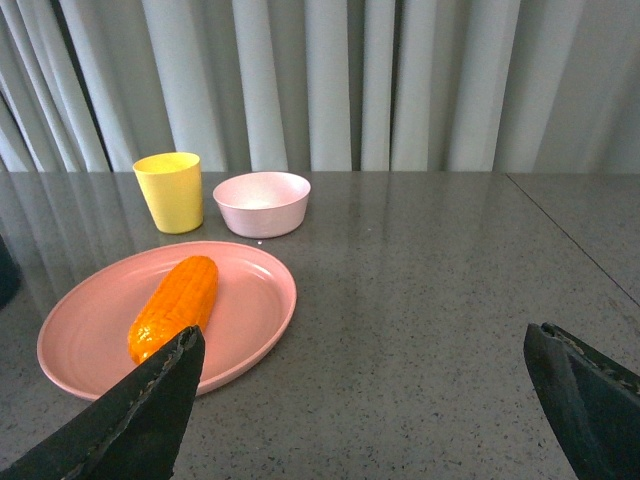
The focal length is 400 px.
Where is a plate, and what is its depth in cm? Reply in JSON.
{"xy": [83, 355], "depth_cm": 31.0}
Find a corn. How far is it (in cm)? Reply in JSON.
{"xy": [181, 304], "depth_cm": 29.9}
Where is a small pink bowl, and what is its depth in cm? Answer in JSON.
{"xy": [265, 212], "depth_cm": 45.4}
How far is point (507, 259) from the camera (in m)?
0.44
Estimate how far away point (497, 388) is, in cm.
28.6
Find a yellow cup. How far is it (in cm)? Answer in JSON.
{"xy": [170, 179], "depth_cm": 45.2}
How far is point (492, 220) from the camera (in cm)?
52.6
